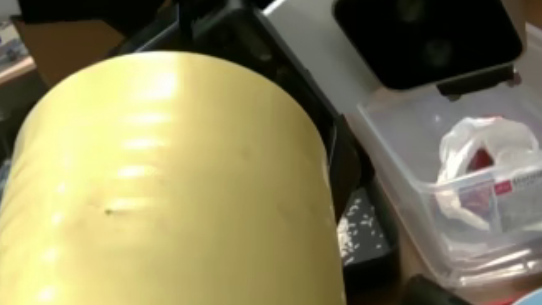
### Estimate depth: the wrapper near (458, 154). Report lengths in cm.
roughly 55.5 cm

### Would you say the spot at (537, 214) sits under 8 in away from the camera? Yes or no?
no

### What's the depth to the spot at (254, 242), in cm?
roughly 8.4 cm

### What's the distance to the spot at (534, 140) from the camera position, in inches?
roughly 21.3 in

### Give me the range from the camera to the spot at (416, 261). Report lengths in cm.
roughly 52.3 cm

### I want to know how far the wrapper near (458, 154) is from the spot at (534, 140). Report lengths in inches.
roughly 2.5 in

